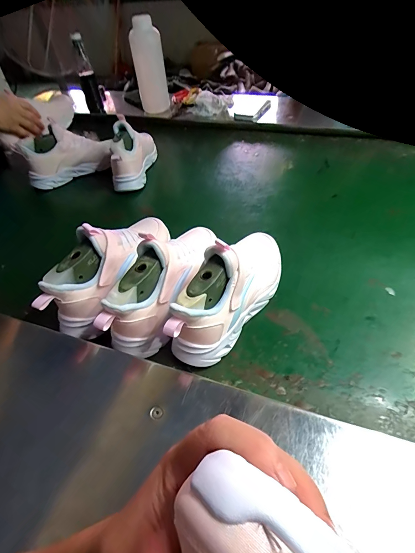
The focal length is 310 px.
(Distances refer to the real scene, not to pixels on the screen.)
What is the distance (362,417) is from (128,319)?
0.306 meters

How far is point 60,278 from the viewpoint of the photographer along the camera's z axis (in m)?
0.415

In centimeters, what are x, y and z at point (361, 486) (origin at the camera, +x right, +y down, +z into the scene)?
(14.9, 20.3, 30.3)

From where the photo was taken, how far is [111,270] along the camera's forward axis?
0.461 meters

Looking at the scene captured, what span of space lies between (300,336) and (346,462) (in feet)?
0.557

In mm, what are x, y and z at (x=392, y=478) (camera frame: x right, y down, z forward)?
(182, 199, 309)

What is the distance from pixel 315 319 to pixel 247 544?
397 mm

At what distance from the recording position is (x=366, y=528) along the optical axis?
0.280 meters

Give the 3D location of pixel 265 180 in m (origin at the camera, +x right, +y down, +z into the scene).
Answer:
(0.135, -0.224, 0.732)

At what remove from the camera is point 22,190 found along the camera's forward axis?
1.018 metres

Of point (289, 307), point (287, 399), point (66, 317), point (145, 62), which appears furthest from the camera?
point (145, 62)

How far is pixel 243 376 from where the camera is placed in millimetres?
418

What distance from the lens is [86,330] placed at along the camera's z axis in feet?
1.478

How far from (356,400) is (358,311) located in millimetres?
139

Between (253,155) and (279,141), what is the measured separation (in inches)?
4.13

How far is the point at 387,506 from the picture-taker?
29.1 centimetres

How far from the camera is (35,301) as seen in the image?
0.396 m

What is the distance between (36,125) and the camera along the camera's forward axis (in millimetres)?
741

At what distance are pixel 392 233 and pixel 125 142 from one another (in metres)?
0.585

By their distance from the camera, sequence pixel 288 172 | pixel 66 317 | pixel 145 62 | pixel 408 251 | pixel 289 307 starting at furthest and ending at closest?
1. pixel 145 62
2. pixel 288 172
3. pixel 408 251
4. pixel 289 307
5. pixel 66 317

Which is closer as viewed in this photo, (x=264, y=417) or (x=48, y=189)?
(x=264, y=417)

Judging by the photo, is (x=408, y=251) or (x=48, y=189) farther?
(x=48, y=189)

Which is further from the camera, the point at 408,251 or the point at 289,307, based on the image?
the point at 408,251
